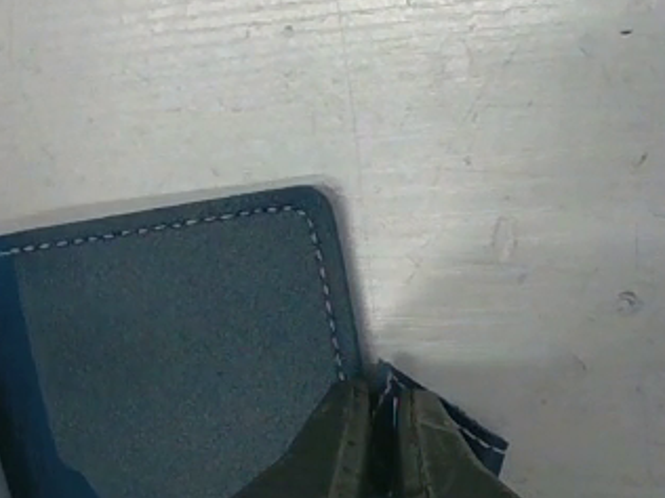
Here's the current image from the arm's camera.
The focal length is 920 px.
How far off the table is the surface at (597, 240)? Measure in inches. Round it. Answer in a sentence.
Its height is 0 inches.

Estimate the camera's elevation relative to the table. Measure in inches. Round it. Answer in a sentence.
The camera is at 6 inches.

